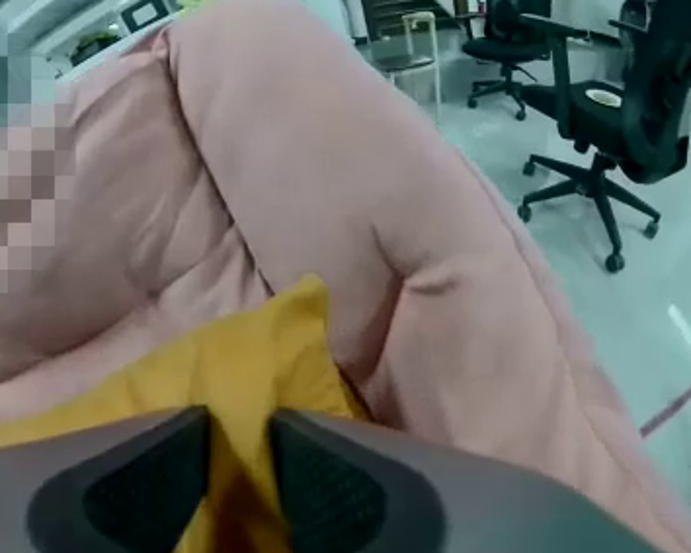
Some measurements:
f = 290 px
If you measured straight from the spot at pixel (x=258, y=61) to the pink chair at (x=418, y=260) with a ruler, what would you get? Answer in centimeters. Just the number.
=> 18.7
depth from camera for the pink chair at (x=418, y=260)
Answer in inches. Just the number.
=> 7.8
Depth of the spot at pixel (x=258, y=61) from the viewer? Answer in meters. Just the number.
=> 0.188
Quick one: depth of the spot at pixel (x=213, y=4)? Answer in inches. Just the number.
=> 7.4
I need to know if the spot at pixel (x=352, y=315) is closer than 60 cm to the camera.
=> Yes
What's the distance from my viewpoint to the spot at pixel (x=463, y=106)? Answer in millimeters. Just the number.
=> 1974
